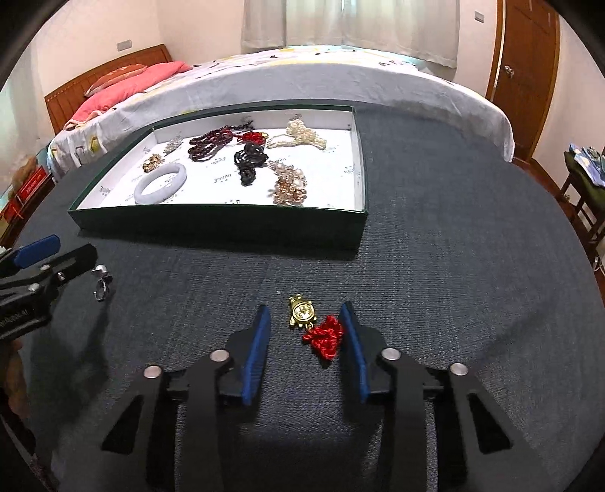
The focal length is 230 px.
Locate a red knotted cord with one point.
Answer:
[326, 339]

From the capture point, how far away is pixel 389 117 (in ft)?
1.162

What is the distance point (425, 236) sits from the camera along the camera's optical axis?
0.161 m

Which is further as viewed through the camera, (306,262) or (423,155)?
(423,155)

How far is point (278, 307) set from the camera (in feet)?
0.431

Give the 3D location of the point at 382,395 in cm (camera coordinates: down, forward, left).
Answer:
(4.5, 6.1, -2.5)

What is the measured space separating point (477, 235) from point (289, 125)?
0.251 meters

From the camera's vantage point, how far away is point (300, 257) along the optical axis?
0.153 m

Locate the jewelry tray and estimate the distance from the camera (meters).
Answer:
[212,221], 0.147 meters

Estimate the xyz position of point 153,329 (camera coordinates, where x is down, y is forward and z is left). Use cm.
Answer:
(4.9, 12.1, 9.9)

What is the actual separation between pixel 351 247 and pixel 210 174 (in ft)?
0.554

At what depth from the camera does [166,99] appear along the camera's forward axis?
18.16 inches

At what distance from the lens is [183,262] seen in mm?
154

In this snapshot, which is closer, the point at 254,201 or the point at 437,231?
the point at 437,231

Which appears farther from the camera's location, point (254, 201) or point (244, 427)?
point (254, 201)

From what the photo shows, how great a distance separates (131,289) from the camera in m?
0.139

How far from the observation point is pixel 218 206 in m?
0.134

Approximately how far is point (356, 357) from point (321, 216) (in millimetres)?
80

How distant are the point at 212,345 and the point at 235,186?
0.144 meters
